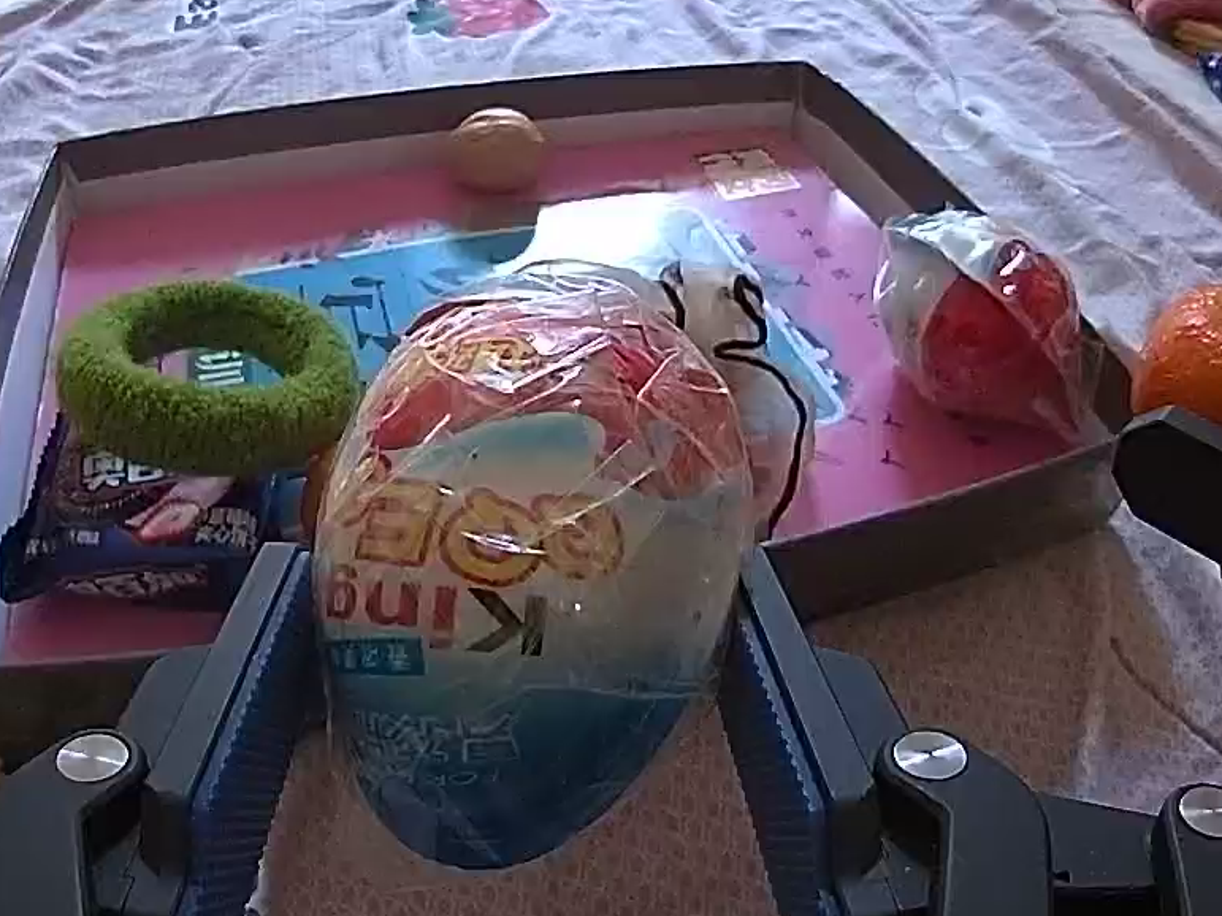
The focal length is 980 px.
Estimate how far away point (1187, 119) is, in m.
0.445
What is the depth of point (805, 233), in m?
0.340
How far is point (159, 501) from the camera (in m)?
0.210
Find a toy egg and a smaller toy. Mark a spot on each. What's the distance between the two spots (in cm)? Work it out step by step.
Toy egg: pixel (541, 512), depth ≈ 9.9 cm
Smaller toy: pixel (498, 154), depth ≈ 34.8 cm
Gap in the image plane ≈ 7.8 cm
Depth gap = 34.8 - 9.9 = 24.9 cm
Straight-line distance = √(gap in the image plane² + depth gap²) = √(7.8² + 24.9²) = 26.1 cm
